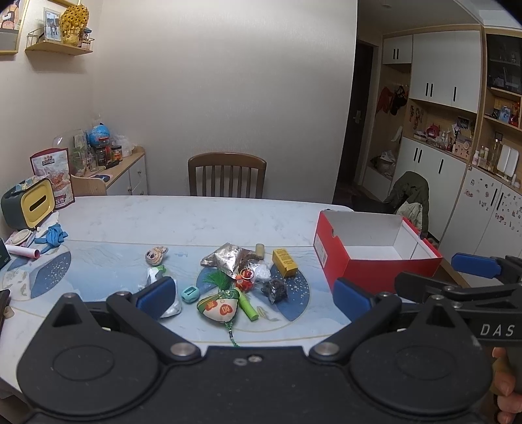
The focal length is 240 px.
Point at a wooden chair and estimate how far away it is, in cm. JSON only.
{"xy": [227, 159], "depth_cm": 135.1}
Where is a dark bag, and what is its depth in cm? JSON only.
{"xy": [275, 290], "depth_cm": 46.0}
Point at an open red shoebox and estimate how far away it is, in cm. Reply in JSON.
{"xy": [375, 261], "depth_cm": 43.6}
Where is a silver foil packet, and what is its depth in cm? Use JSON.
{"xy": [228, 258], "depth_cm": 53.7}
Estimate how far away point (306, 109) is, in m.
1.368
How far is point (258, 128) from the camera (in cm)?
139.8
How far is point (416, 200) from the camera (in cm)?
132.3
